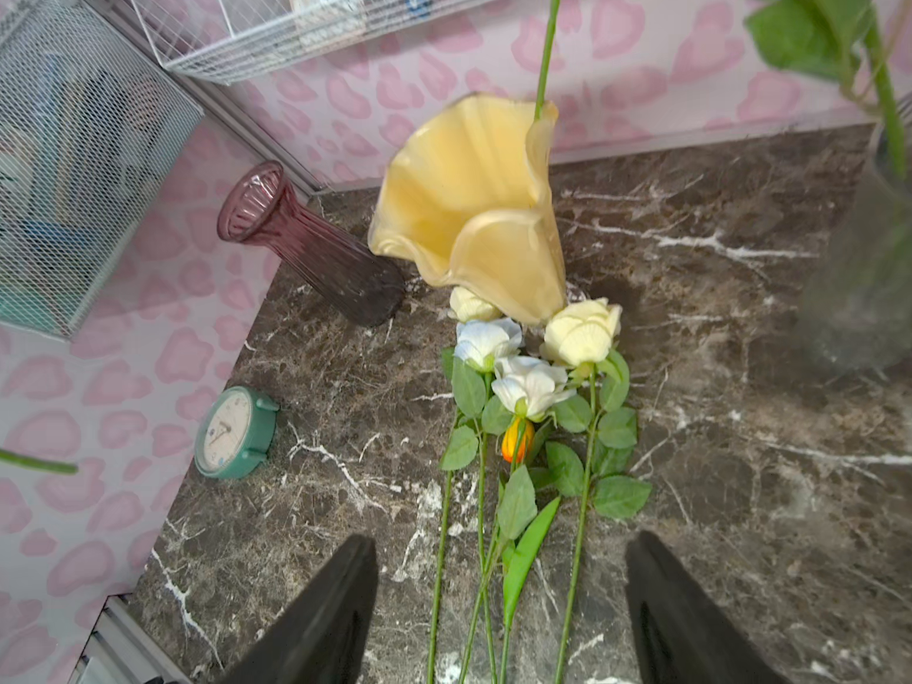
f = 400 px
TCP lateral offset to the white rose at (527,385)	right: 0.029 metres
fingers to the white rose at (527,385) forward along the gripper's pointing direction	0.251 metres
